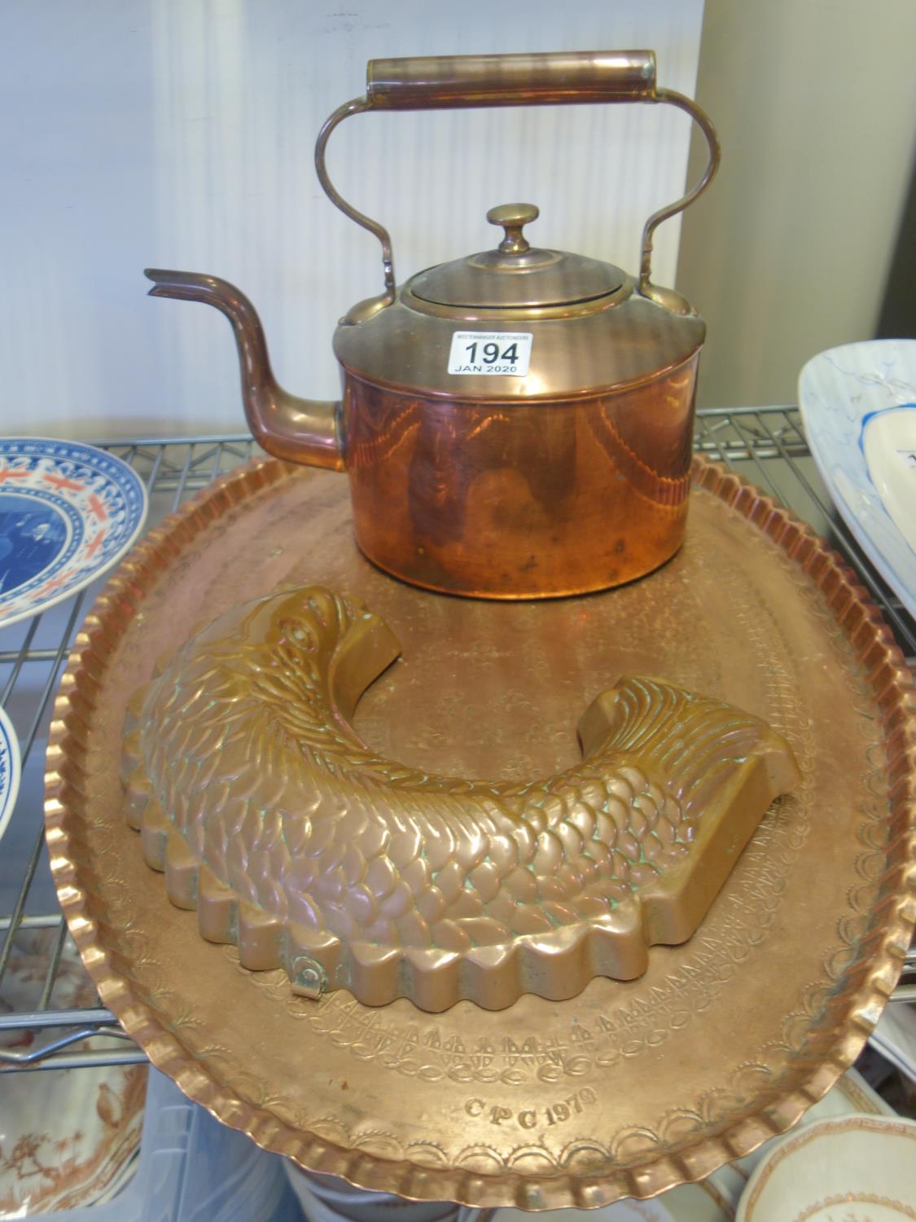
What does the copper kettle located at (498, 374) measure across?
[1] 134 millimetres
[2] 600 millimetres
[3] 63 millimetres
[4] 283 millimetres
[4] 283 millimetres
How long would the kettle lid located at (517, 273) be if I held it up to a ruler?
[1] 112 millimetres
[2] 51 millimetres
[1] 112 millimetres
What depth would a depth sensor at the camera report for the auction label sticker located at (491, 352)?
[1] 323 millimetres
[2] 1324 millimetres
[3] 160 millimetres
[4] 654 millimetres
[4] 654 millimetres
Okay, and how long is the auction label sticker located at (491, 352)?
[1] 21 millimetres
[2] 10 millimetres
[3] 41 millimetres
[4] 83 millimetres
[3] 41 millimetres
